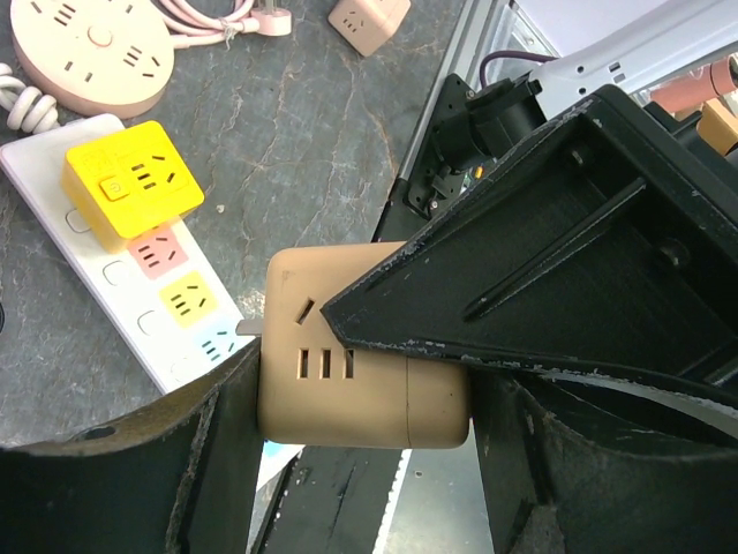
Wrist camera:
**Suppose a radar at the camera lens pinged once. Would the echo off the white power strip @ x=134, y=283 arrive after the echo off the beige cube plug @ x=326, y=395?**
yes

**If your gaze crosses the photo side to side and lands on the beige cube plug earlier than the yellow cube socket adapter, which edge is it heading toward, left or right?**
left

**Spin the picture half a turn in its own plane. Which side of the yellow cube socket adapter is the beige cube plug on then, left or right?**
left

**Dragging both straight at the camera, does the beige cube plug reach it before the white power strip?**
yes

